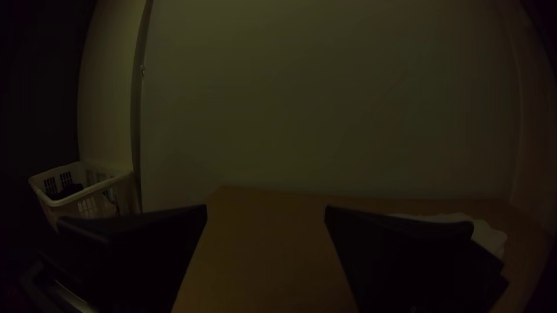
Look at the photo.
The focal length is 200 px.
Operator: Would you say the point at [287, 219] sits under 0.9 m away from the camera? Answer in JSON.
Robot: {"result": true}
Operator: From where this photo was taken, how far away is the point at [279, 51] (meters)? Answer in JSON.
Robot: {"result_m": 0.515}
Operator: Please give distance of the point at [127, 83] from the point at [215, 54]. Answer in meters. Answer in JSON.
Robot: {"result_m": 0.388}
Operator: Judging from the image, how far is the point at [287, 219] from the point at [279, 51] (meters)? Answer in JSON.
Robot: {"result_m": 0.449}
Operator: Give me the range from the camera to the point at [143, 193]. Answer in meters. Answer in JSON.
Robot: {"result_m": 0.693}
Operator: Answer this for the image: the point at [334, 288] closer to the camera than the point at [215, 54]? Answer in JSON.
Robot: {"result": true}
